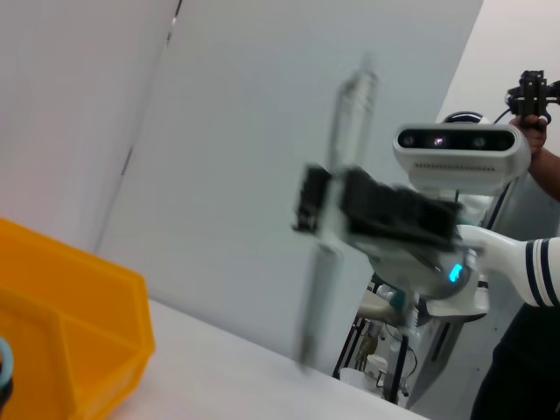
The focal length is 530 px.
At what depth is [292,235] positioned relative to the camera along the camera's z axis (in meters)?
0.761

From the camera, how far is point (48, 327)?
0.354 metres

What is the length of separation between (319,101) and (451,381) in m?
1.509

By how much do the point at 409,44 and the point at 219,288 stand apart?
43.3 centimetres

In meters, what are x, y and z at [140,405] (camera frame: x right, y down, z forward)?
(-0.125, 0.181, 0.503)

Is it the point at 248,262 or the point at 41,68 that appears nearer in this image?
the point at 41,68

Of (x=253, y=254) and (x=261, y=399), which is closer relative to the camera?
(x=261, y=399)

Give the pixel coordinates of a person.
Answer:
(516, 372)

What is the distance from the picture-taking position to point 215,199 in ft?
2.540

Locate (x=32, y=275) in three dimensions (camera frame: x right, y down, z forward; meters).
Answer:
(-0.218, 0.057, 0.486)

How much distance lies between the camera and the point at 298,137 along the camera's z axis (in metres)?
0.751

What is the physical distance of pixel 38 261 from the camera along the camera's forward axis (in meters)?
0.485

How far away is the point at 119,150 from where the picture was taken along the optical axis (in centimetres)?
75.6

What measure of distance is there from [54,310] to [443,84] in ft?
1.895

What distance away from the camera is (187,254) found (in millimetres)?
786

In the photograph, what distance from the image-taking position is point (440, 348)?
1915 mm

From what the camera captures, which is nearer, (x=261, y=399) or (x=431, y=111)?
(x=261, y=399)

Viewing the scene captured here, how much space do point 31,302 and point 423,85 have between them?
22.38 inches
